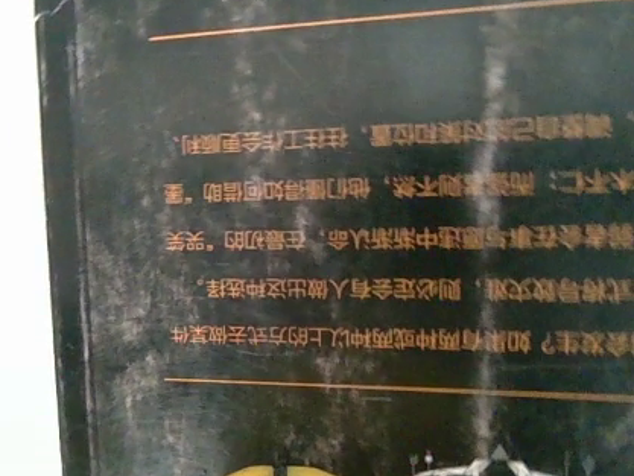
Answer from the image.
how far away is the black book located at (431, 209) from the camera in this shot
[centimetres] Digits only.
9

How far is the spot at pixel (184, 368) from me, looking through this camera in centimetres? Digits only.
10

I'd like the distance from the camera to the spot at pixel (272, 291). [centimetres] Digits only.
10

